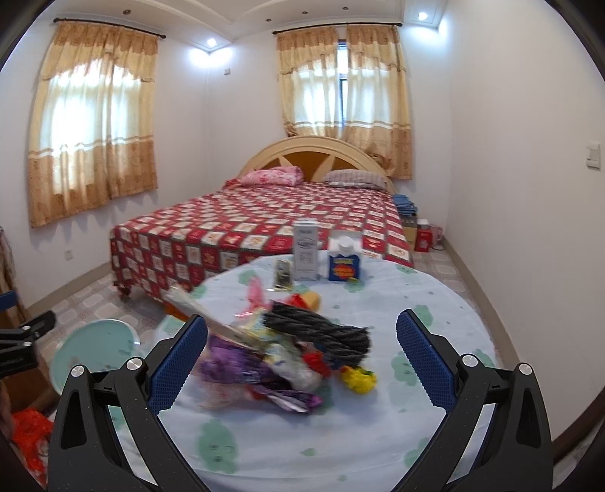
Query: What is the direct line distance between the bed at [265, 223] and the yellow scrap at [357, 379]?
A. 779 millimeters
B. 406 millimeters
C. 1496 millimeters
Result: A. 779 millimeters
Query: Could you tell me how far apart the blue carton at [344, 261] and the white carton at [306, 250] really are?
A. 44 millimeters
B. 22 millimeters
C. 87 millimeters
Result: C. 87 millimeters
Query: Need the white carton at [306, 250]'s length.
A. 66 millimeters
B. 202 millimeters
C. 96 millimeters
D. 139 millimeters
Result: D. 139 millimeters
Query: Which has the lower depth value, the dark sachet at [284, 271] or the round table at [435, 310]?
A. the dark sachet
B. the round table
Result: B. the round table
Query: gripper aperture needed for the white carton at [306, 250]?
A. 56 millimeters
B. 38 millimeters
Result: A. 56 millimeters
